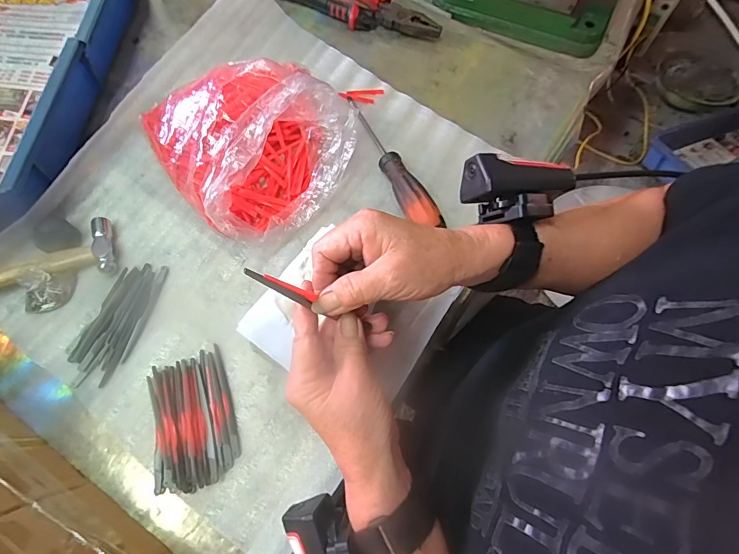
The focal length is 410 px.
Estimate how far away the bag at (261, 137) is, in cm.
42.0
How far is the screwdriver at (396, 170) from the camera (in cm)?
45.0
